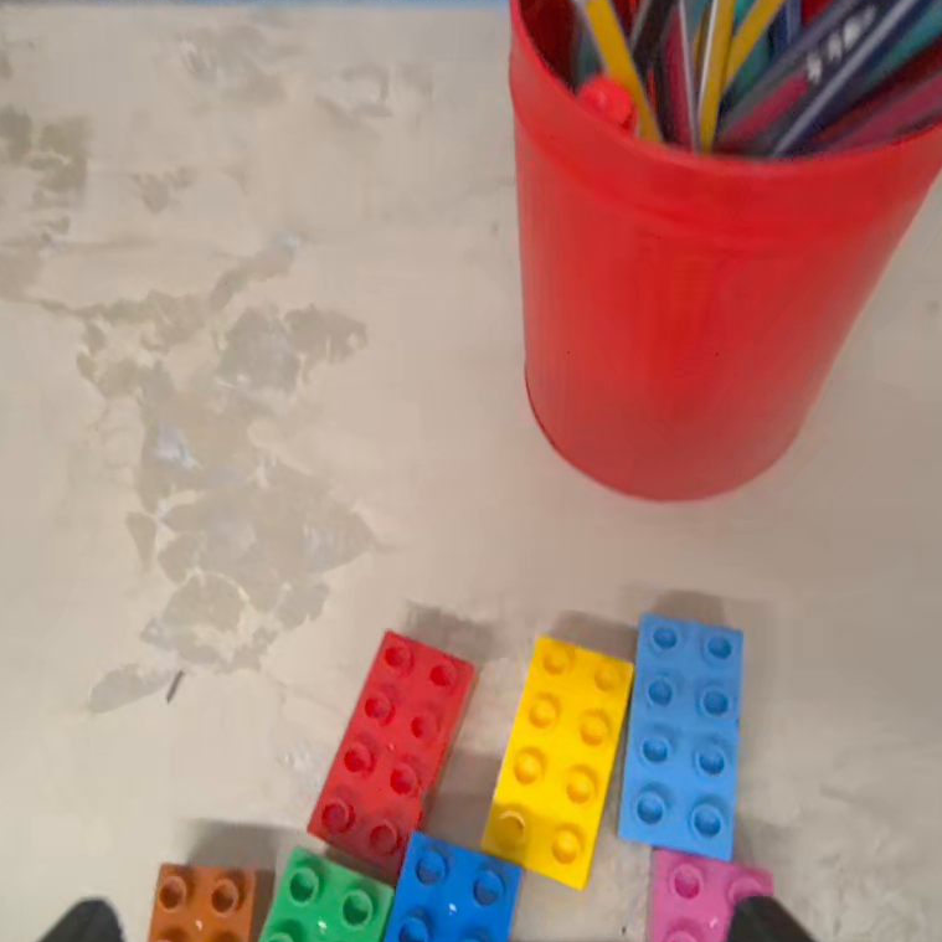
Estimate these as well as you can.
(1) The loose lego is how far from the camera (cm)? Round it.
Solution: about 26 cm
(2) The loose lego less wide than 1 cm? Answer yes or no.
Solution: no
